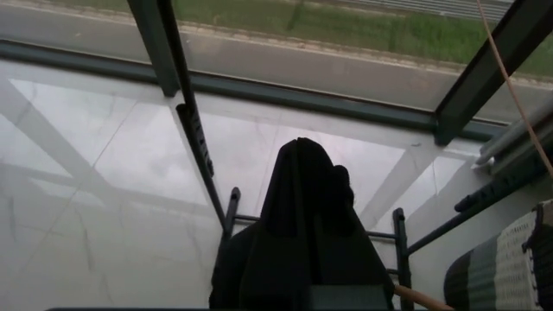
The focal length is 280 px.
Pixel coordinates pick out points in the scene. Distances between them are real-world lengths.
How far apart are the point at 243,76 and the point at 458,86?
104.2 cm

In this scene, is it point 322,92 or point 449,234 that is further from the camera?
point 322,92

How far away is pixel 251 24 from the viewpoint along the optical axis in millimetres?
1261

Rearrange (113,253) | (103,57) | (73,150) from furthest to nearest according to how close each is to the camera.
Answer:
(103,57)
(73,150)
(113,253)

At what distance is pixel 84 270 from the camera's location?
105.3 cm

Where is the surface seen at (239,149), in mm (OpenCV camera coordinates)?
(-155, -35, 1347)

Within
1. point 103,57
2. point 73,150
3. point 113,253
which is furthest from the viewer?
point 103,57

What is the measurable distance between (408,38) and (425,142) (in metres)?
0.529

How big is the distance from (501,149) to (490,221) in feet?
1.069

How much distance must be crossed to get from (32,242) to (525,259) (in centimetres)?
162.8

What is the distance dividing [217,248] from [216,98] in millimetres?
785

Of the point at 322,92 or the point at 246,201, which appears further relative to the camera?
the point at 322,92

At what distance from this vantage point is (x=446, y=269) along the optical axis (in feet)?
3.622

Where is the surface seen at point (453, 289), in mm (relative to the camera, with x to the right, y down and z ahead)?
(646, 473, 1000)

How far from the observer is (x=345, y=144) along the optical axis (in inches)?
54.61

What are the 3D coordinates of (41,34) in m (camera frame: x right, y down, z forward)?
(-1.241, -0.661, 1.522)

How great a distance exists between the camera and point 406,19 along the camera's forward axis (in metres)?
1.113

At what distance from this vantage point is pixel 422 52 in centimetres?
120.8

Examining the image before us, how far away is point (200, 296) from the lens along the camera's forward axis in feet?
3.341

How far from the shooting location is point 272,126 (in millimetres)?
1425

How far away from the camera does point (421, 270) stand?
110.3 centimetres

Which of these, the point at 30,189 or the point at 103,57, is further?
the point at 103,57

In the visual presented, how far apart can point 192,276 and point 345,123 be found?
994 millimetres
